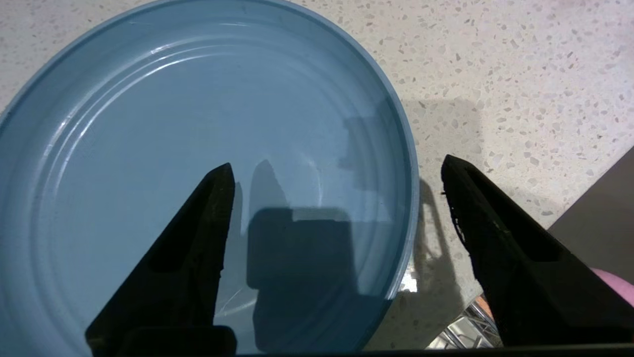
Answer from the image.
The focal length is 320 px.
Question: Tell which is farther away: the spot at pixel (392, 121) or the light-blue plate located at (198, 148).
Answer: The light-blue plate located at (198, 148)

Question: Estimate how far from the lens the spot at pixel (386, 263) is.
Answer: 135 millimetres

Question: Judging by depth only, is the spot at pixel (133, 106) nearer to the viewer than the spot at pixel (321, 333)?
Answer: No

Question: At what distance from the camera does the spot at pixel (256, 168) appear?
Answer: 167 millimetres

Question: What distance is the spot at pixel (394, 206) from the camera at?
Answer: 142 millimetres

